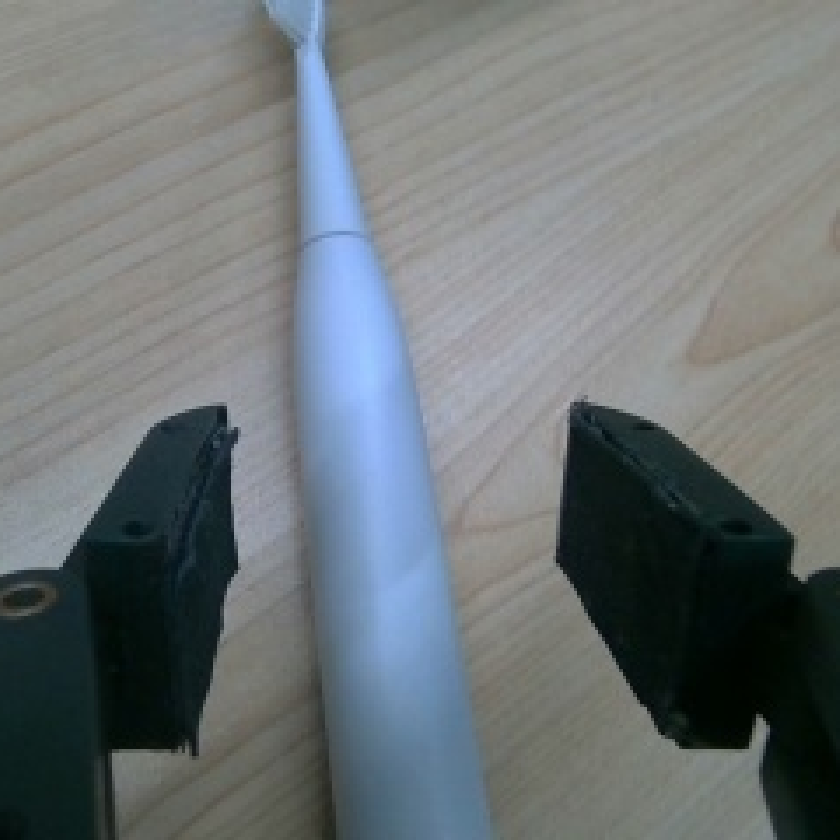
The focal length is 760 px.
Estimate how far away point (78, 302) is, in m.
0.163
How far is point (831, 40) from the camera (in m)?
0.214
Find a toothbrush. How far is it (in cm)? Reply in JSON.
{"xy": [365, 456], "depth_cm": 14.1}
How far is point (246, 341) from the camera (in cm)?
16.4
